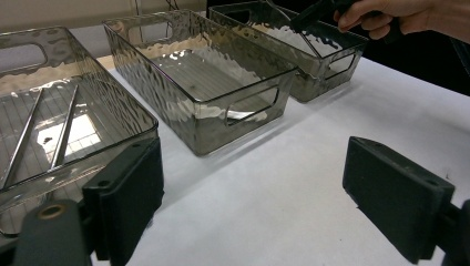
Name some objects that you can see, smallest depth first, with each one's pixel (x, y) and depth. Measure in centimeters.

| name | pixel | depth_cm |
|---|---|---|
| thin metal rod | [16, 159] | 24.6 |
| thin metal rod | [60, 152] | 25.7 |
| clear gray plastic bin | [64, 118] | 29.9 |
| clear gray plastic bin | [336, 55] | 35.0 |
| clear gray plastic bin | [212, 85] | 39.0 |

